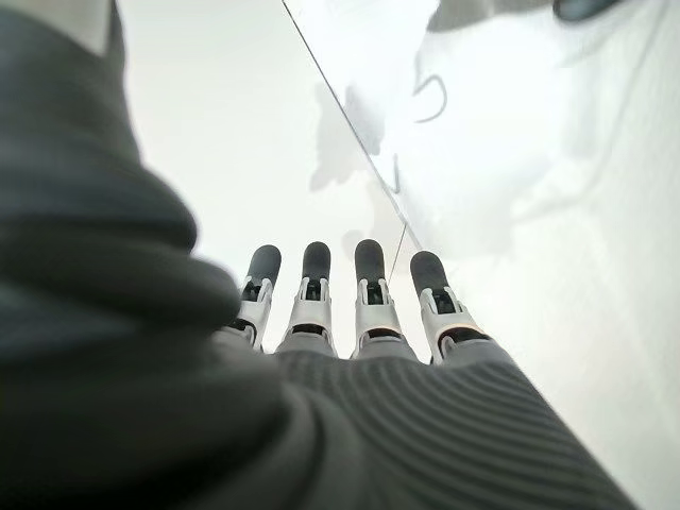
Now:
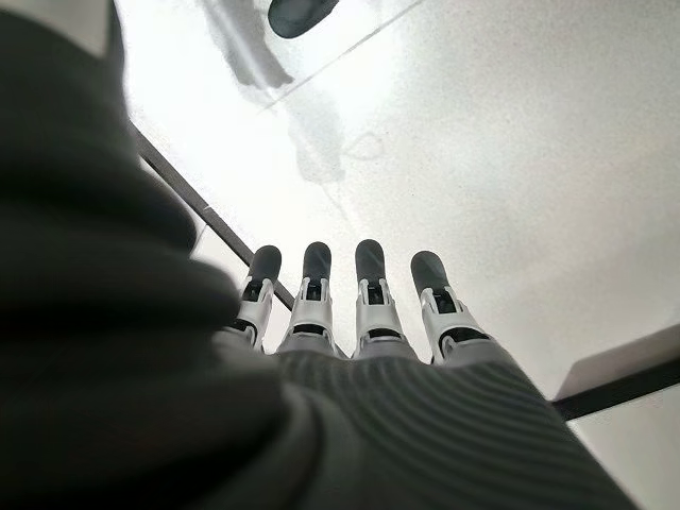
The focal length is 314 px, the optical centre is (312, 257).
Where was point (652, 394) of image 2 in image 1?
out of view
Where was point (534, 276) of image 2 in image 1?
out of view
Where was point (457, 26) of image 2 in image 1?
out of view
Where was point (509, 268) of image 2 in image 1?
out of view
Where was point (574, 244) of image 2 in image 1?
out of view
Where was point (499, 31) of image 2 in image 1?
out of view
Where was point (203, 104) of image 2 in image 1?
[428, 74]
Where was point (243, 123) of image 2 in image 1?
[474, 97]
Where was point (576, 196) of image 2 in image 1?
out of view
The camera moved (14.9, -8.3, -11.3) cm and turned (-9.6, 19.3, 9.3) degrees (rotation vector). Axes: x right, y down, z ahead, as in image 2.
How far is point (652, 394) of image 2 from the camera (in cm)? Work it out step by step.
Same point in image 1: out of view, so can't triangulate
Depth by eye ≈ 88.9 cm
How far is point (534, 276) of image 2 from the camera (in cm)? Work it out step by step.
Same point in image 1: out of view, so can't triangulate
Depth by eye ≈ 73.7 cm
